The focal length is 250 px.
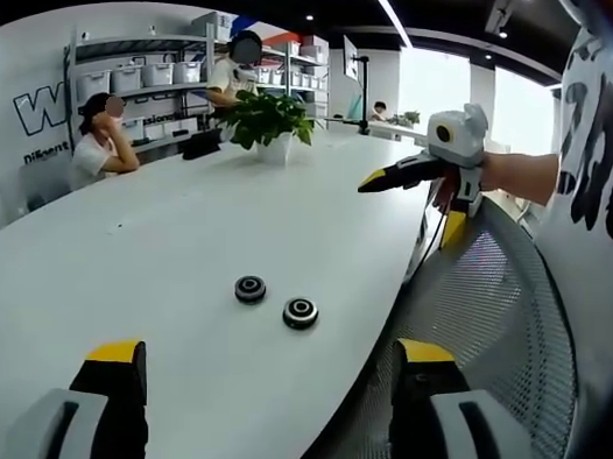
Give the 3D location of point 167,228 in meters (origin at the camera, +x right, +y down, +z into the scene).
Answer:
(-0.308, -0.002, 0.487)

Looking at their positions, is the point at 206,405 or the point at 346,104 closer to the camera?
the point at 206,405

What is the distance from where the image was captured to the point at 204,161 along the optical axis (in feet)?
3.29

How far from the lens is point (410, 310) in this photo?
1.066ft

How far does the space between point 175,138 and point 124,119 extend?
0.76 metres

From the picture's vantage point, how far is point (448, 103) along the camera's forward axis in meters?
3.93

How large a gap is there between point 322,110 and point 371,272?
14.975ft

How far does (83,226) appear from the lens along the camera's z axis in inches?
18.67

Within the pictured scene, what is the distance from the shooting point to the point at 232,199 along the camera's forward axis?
0.63m

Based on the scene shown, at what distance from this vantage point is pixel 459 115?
0.24 metres

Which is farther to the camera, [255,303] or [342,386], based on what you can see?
[255,303]

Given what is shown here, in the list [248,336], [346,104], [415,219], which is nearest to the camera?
[248,336]

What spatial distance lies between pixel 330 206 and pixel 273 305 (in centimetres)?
34.8

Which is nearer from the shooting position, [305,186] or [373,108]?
[305,186]

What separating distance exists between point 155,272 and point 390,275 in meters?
0.40

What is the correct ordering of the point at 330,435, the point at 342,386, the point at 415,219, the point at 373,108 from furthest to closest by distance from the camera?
the point at 373,108, the point at 415,219, the point at 342,386, the point at 330,435

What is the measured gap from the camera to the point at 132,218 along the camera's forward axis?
52.1 centimetres

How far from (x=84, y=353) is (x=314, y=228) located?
1.553ft

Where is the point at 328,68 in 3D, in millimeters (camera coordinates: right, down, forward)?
(508, -3188, 4141)

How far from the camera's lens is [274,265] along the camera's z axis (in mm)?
403

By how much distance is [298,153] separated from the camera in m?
1.13

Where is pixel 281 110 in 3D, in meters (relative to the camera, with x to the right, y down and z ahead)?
(-0.085, -0.449, 0.848)

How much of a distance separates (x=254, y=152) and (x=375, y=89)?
184.02 inches
